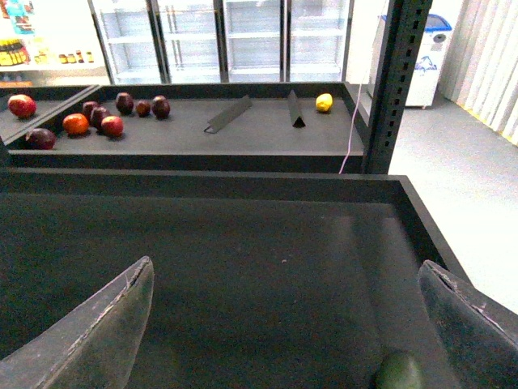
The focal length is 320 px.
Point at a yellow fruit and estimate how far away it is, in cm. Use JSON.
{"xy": [324, 100], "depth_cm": 131.9}
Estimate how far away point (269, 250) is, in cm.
68.2
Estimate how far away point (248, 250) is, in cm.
68.3
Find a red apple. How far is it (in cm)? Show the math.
Position in the image: (112, 125)
Edges: (102, 126), (123, 126)
Apparent size = 123 - 102 = 21 px
Actual size ~ 7.5 cm
Distance from the camera = focal length * actual size / apparent size = 320 * 7.5 / 21 = 114.3 cm
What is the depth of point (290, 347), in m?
0.497
